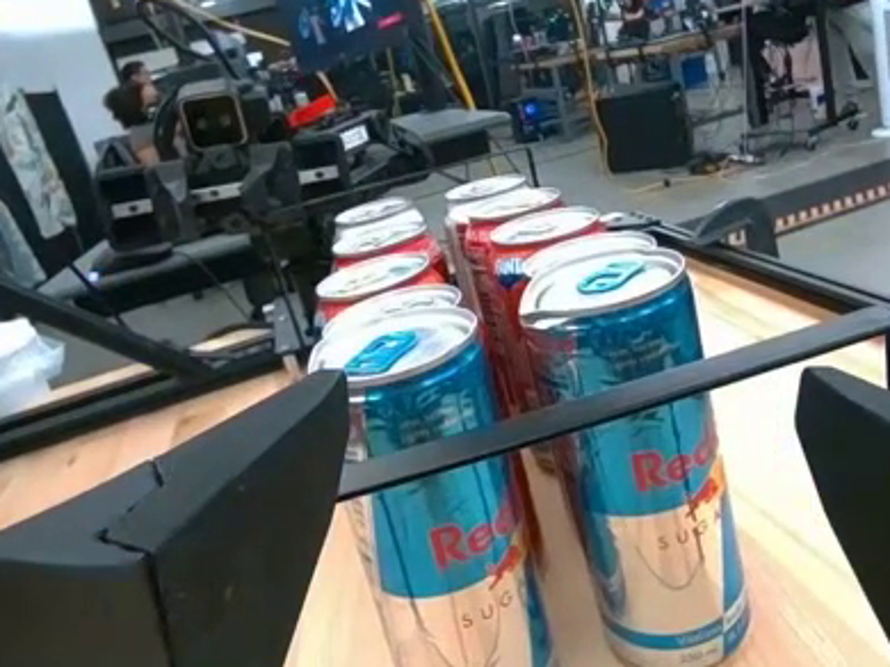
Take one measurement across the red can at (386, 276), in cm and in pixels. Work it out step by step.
True size ~ 5.2 cm
Endpoints: (319, 300), (429, 262)
Apparent size = sqrt((429 - 319)**2 + (300 - 262)**2) = 116 px
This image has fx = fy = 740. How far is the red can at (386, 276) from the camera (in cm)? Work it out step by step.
Distance from the camera = focal length * true size / apparent size = 740 * 5.2 / 116 = 33.2 cm
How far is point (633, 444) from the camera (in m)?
0.219
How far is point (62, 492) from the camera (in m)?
0.591
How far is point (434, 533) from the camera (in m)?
0.211
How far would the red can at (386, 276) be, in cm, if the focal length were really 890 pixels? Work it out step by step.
Distance from the camera = focal length * true size / apparent size = 890 * 5.2 / 116 = 39.9 cm
